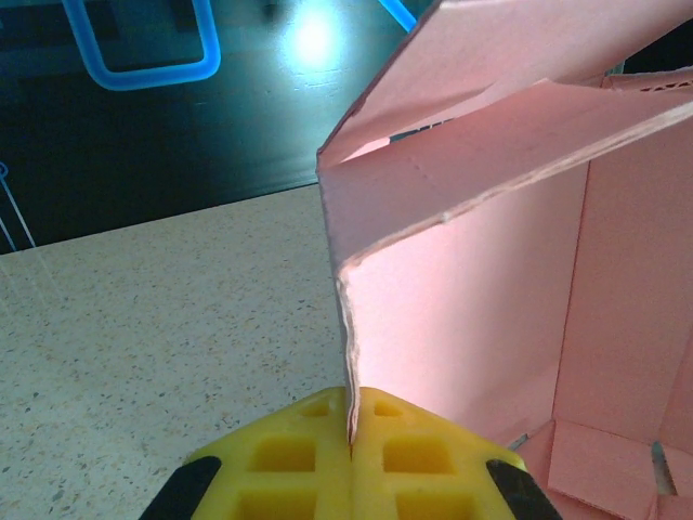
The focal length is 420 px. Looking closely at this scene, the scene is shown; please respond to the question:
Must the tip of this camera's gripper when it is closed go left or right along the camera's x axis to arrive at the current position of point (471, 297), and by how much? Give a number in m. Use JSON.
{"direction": "right", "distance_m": 0.033}

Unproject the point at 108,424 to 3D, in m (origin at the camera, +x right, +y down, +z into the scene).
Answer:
(-0.126, 0.087, 0.221)

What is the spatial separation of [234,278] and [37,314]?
0.155m

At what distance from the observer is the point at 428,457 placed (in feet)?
0.232

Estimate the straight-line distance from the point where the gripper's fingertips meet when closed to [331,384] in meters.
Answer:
0.143

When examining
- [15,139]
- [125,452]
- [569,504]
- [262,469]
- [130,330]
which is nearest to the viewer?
[262,469]

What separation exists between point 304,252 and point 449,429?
31.2 cm

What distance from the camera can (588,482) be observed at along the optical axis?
0.504 feet

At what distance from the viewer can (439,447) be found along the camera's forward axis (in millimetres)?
69

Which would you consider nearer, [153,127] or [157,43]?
[157,43]

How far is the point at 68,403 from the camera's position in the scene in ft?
0.781

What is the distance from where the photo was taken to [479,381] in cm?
12.9

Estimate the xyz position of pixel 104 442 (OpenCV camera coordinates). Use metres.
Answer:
(-0.122, 0.093, 0.211)

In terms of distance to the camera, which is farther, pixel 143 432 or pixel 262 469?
pixel 143 432

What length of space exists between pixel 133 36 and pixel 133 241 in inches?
8.11

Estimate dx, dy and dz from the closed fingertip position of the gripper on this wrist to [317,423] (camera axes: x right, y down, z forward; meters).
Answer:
(-0.006, -0.005, -0.018)

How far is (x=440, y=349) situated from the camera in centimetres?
11.5

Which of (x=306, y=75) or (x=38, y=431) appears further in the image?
(x=306, y=75)

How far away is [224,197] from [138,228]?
0.104m

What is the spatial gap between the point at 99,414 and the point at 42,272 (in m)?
0.238

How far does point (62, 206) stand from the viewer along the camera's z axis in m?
0.453

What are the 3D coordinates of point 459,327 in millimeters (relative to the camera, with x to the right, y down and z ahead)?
(31, 19, 116)

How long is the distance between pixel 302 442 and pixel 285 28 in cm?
49.4

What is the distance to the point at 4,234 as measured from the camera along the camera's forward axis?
443 mm

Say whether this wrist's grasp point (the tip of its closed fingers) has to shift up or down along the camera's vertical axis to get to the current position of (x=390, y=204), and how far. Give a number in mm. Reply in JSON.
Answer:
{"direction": "up", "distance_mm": 43}

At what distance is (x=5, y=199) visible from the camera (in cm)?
43.2

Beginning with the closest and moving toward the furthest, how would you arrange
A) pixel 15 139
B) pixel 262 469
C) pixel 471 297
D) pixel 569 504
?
pixel 262 469
pixel 471 297
pixel 569 504
pixel 15 139
